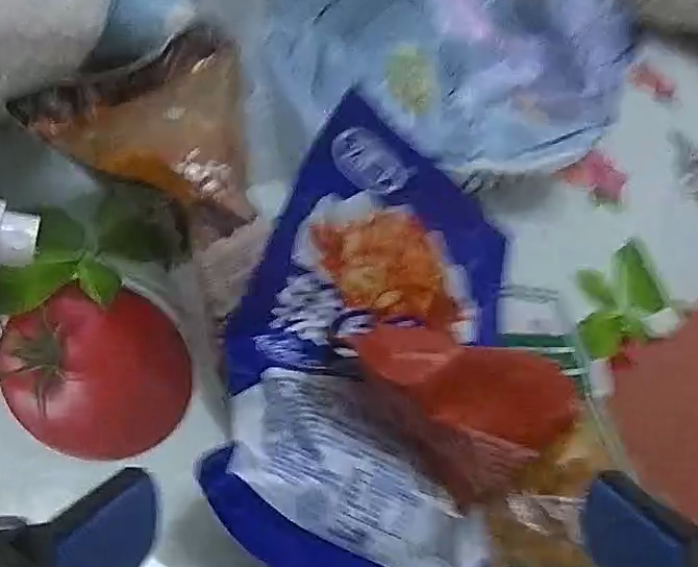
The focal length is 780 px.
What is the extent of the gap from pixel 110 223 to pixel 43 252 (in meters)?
0.03

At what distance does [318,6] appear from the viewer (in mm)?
350

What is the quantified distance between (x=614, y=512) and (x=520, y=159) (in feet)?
0.87

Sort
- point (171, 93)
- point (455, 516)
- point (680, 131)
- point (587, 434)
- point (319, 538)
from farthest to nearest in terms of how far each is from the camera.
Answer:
1. point (680, 131)
2. point (587, 434)
3. point (171, 93)
4. point (455, 516)
5. point (319, 538)

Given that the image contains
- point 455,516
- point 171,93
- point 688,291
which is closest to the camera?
point 455,516

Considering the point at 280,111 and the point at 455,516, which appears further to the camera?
the point at 280,111

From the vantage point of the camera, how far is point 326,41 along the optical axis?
36.0cm

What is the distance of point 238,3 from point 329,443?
190 millimetres

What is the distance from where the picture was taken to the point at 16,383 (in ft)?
0.78

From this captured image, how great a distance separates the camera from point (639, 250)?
0.41 meters

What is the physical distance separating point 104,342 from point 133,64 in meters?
0.10

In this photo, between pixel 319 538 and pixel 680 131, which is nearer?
pixel 319 538

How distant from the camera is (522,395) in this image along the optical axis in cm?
24.2

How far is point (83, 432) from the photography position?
0.24m

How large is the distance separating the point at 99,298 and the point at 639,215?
311mm

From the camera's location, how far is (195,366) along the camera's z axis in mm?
267

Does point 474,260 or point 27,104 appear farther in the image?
point 474,260

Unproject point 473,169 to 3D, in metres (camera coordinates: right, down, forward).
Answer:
(0.057, -0.053, 0.354)

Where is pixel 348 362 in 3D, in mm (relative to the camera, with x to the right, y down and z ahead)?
(0, 26, 260)

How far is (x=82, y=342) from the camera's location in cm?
25.5

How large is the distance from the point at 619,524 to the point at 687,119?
496 mm

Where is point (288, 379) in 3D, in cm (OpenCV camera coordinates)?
(-1.9, 3.0, 24.6)

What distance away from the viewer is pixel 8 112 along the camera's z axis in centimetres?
23.7
